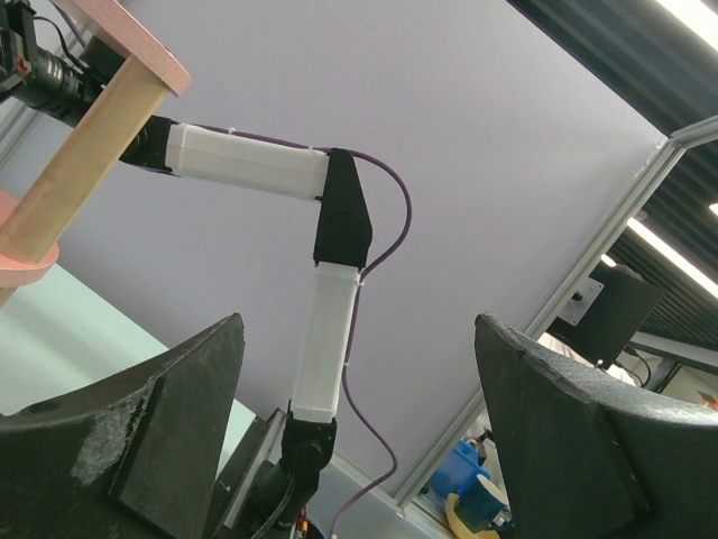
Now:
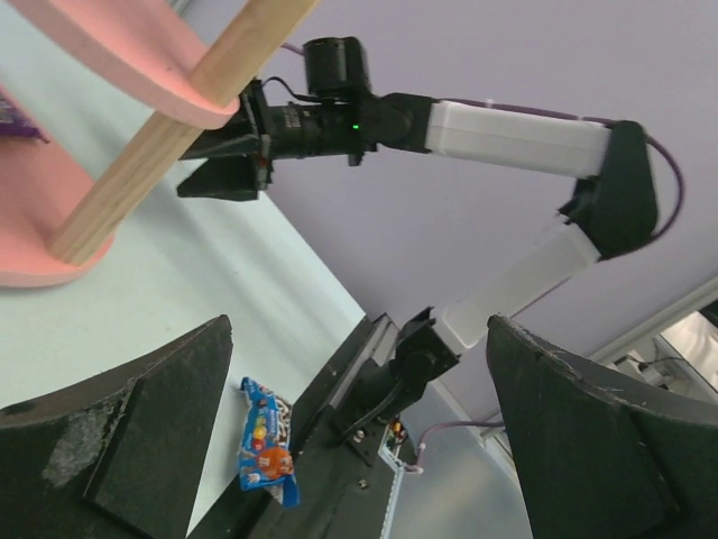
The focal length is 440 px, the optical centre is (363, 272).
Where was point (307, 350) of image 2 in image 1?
hidden
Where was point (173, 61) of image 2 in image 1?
out of view
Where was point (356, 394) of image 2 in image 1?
[252, 505]
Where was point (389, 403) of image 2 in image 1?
[286, 504]
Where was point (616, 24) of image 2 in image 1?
[415, 119]
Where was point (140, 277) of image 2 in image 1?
out of view
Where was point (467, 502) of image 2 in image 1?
out of view
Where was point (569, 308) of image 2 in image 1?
[444, 359]
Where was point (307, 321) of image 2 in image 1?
hidden
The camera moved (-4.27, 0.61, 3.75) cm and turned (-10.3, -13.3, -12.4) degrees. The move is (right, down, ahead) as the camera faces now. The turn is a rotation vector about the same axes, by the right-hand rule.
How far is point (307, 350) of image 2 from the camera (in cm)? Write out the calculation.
Match in image 1: hidden, so can't triangulate
Depth by eye ≈ 56.8 cm
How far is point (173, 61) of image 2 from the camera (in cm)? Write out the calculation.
Match in image 1: out of view, so can't triangulate
Depth by eye ≈ 27.3 cm
